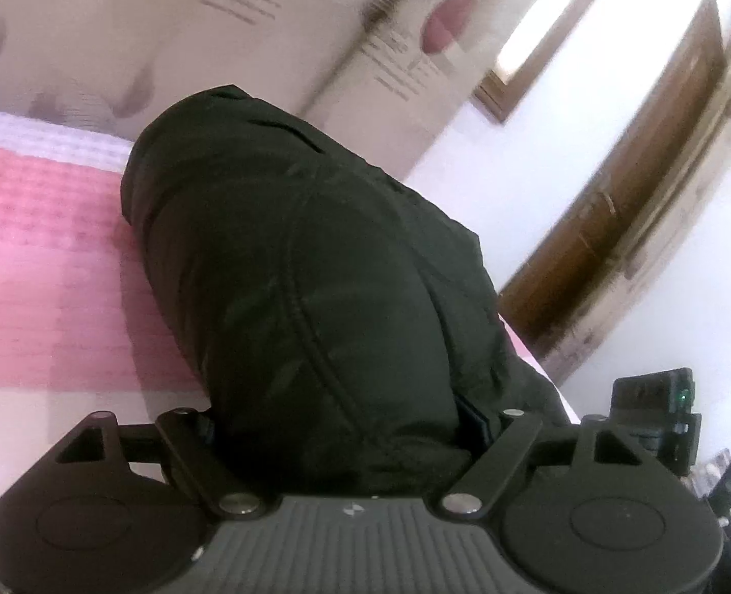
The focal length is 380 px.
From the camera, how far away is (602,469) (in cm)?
6.2

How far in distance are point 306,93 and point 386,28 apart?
156mm

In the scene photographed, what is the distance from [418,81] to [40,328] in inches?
23.45

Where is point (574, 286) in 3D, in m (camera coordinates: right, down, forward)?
(0.818, -0.044, 1.338)

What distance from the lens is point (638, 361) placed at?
1347 mm

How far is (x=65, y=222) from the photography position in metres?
0.257

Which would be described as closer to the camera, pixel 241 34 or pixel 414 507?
pixel 414 507

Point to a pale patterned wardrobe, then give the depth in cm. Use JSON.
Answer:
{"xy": [306, 25], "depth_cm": 42.3}

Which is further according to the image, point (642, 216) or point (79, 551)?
point (642, 216)

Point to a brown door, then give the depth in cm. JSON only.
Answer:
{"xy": [637, 193], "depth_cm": 115.2}

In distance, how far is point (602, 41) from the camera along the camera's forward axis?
0.644 meters

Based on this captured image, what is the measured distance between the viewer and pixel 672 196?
1.077 metres

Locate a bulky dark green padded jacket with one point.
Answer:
(306, 269)

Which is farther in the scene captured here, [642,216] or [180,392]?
[642,216]

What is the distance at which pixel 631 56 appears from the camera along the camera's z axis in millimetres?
704

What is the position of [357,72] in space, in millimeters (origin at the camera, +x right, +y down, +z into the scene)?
(-9, -329, 493)

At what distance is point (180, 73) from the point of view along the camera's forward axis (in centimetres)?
39.5

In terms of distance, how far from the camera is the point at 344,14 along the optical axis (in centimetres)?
42.9

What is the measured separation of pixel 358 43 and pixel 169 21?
0.268 metres

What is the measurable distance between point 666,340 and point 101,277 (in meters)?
1.835
